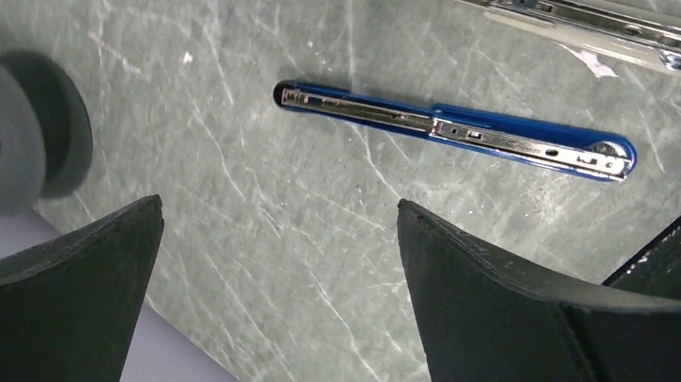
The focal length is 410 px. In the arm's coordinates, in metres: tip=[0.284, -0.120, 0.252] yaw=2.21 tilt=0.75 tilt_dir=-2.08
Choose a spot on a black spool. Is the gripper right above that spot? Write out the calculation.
Black spool: at (8, 112)
Where the gripper would land: (378, 128)
Offset right in the image ≈ -0.401 m
Offset up in the image ≈ -0.002 m
Image right, in the arm's axes = (cos(yaw), sin(yaw)) = (cos(2.21), sin(2.21)) = (-0.597, 0.803)
Image up, in the arm's axes = (-sin(yaw), cos(yaw)) = (-0.803, -0.597)
Move = offset right × image right + offset up × image up = -0.401 × (-0.597, 0.803) + (-0.002) × (-0.803, -0.597) = (0.241, -0.321) m
New position = tip + move = (0.284, -0.120) + (0.241, -0.321) = (0.525, -0.441) m
Distance to move = √(0.241² + (-0.321)²) = 0.401 m
Lined up (within 0.02 m)? 0.401 ≥ 0.02, so no
